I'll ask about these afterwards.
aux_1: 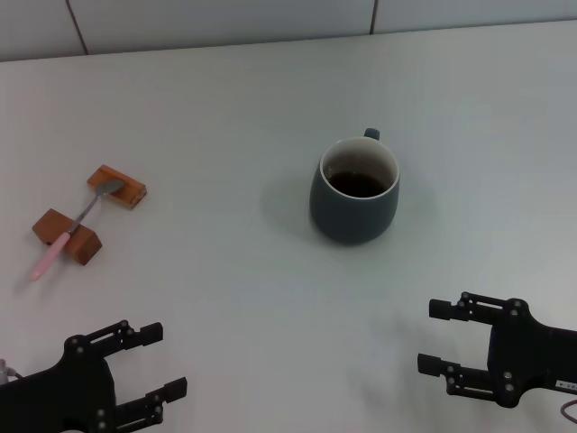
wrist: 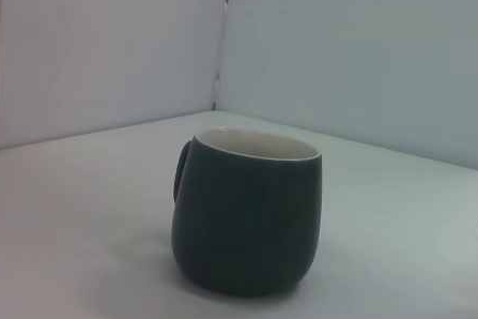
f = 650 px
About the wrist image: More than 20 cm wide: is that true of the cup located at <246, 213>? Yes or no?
No
